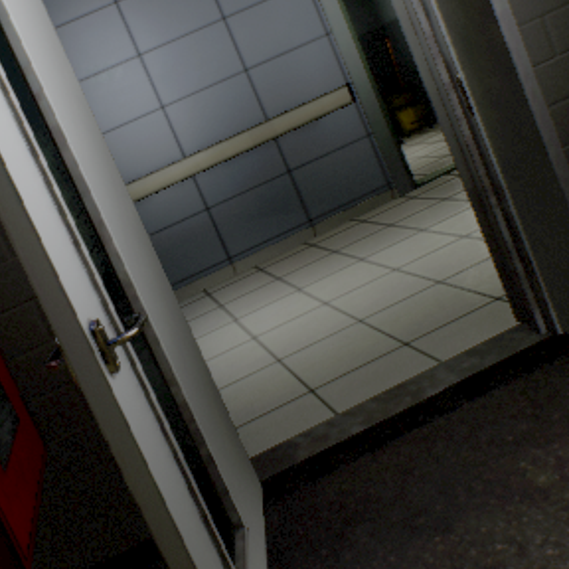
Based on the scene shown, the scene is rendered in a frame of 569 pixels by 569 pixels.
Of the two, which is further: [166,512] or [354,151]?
[354,151]

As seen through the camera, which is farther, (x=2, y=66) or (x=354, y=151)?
(x=354, y=151)

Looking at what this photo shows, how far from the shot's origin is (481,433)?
236 cm

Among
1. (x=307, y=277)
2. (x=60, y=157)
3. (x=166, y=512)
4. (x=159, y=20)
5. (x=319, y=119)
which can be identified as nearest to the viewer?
(x=166, y=512)

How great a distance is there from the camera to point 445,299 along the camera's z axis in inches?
139

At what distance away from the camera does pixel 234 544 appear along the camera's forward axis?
1866mm

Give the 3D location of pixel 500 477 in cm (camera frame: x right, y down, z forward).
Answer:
(62, 56, 213)

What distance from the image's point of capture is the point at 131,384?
1431mm

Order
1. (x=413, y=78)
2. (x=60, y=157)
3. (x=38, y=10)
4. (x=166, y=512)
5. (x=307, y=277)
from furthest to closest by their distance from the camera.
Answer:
(x=413, y=78) → (x=307, y=277) → (x=38, y=10) → (x=60, y=157) → (x=166, y=512)

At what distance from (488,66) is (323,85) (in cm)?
360

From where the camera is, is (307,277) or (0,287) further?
(307,277)

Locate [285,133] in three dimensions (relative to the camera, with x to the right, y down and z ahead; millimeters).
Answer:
(-15, -1354, 5607)

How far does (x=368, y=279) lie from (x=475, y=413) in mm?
1848

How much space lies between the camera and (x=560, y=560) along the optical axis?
1785mm

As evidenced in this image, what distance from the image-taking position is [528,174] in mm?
2403

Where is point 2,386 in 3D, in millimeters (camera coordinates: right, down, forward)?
(-819, 296, 1752)

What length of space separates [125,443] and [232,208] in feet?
14.5

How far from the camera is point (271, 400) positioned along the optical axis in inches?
124

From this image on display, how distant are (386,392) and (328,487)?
0.61 m

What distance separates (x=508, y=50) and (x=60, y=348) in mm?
1686

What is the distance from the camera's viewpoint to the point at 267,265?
557 centimetres

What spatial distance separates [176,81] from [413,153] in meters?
3.61

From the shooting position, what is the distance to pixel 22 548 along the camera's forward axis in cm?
138
